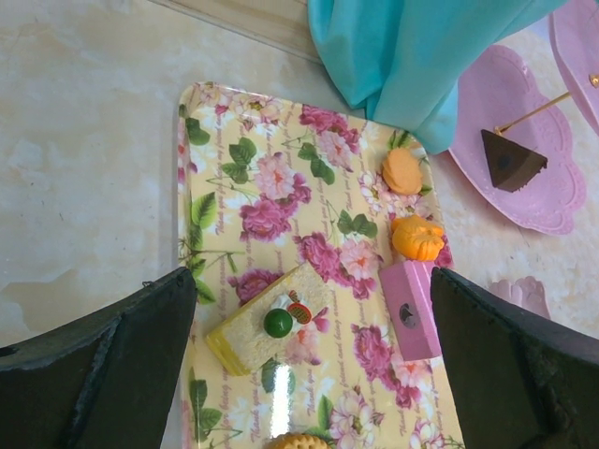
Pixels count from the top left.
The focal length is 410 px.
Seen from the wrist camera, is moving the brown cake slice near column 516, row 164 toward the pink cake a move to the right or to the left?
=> left
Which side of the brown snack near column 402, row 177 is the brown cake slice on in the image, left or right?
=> right
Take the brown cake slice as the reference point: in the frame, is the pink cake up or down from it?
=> down
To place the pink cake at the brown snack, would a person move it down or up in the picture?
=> up
